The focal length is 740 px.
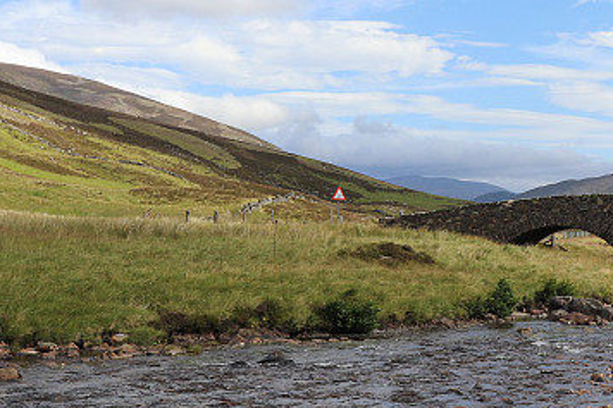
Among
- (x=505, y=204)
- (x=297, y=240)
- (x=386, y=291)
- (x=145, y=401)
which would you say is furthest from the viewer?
(x=505, y=204)

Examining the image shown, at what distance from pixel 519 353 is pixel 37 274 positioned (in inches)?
676

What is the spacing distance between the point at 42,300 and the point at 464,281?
19463 millimetres

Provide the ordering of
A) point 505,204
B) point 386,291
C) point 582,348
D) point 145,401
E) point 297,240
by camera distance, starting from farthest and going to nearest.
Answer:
point 505,204
point 297,240
point 386,291
point 582,348
point 145,401

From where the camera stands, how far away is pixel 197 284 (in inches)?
1127

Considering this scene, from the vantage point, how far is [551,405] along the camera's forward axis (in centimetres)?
1817

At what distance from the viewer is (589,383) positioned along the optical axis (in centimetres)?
2073

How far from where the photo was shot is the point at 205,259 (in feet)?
106

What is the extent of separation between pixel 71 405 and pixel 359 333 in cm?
1348

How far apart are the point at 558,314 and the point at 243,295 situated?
15.2 meters

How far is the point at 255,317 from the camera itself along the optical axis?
2753cm

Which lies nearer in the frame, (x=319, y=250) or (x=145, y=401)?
(x=145, y=401)

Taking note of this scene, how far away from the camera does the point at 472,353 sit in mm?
24967

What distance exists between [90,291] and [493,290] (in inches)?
728

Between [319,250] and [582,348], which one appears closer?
[582,348]

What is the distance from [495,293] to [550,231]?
26586 mm

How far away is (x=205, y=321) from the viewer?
26.4m

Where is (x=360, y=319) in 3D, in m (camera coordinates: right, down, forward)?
(2.14, 4.47, 28.62)

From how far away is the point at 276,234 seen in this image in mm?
39753

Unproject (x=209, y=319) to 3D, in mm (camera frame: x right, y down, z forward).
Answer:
(-3378, 4072, 26454)

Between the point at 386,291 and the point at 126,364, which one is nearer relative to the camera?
the point at 126,364

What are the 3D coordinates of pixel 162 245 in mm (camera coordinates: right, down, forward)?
(-6386, 1859, 33722)

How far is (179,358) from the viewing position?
2285 centimetres
